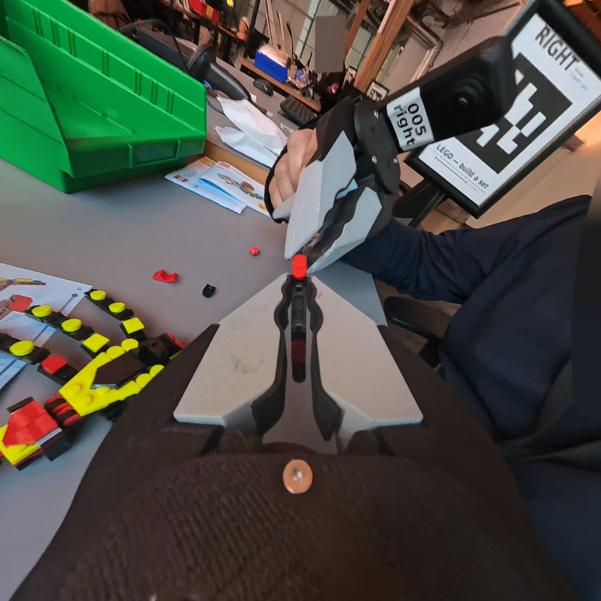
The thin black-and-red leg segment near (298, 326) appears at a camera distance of 5.0 inches.
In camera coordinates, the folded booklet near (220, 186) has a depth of 14.2 inches.
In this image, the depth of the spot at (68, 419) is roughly 4.6 inches.
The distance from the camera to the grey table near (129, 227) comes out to 9.5 inches.
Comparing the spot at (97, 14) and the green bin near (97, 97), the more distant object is the spot at (97, 14).
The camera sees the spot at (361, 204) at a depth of 7.2 inches.
